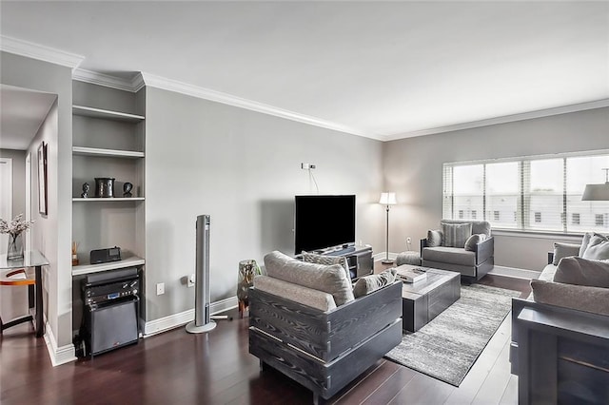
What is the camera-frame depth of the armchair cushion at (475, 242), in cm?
459.0
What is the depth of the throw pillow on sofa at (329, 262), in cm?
246.3
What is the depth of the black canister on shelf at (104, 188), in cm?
295.7
